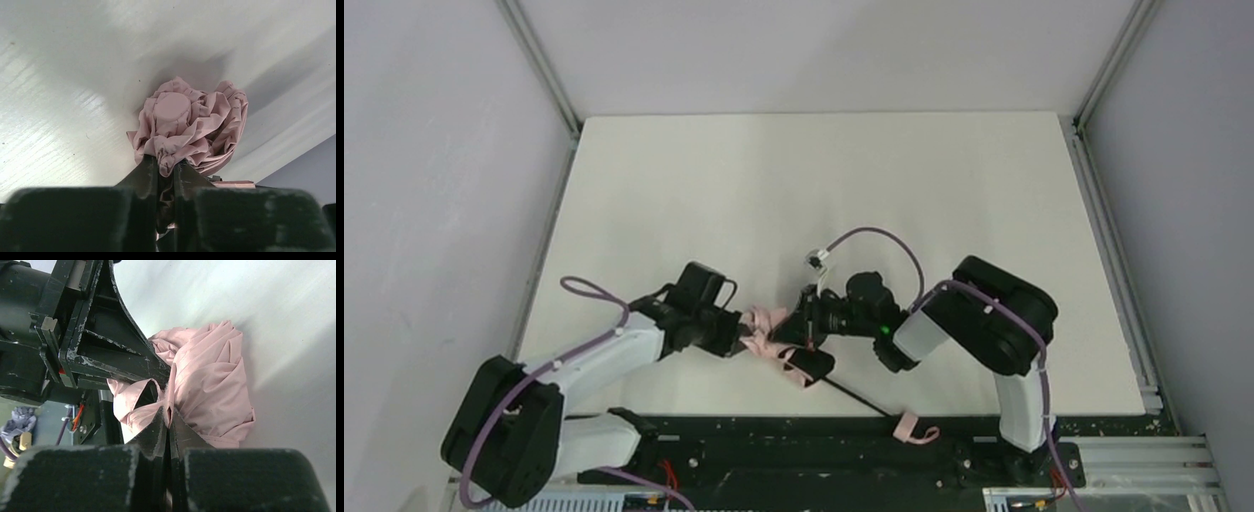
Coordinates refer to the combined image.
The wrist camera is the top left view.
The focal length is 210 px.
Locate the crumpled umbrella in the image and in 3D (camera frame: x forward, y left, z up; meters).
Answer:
(189,126), at (0.115, -0.011, -0.001)

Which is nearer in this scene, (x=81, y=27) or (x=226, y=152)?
(x=81, y=27)

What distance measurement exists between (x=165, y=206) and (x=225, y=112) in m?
0.06

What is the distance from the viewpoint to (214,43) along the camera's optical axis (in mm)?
127

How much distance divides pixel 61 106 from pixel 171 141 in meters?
0.06

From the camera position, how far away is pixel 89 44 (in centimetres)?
9.4

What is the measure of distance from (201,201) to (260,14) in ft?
0.43

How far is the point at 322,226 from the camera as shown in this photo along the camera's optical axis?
3.1 centimetres

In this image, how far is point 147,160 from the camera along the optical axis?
4.41 inches

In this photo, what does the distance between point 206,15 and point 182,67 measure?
0.106ft

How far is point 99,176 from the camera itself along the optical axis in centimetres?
18.8

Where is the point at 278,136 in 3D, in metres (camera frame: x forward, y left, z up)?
(0.361, -0.192, -0.021)

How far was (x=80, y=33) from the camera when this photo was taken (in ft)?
0.29

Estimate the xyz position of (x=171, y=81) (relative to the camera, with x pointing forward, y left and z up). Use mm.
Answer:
(129, -1, 27)

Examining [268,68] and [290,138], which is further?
[290,138]

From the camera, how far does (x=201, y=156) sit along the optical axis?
0.12 meters

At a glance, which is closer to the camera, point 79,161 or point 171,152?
point 171,152

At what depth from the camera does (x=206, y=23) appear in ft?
0.37
